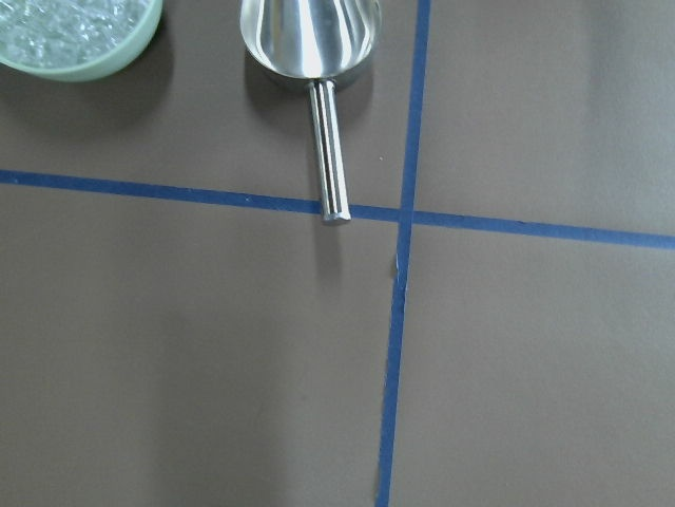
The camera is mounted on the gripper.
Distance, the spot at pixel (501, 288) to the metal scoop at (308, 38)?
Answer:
about 22.8 cm
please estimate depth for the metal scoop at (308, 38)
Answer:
about 34.5 cm
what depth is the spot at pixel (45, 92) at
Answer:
about 35.9 cm
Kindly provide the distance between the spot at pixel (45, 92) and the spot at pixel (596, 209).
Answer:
about 42.0 cm
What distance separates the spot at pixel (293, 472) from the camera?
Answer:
about 34.5 cm
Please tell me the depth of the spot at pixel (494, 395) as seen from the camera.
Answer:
about 35.4 cm
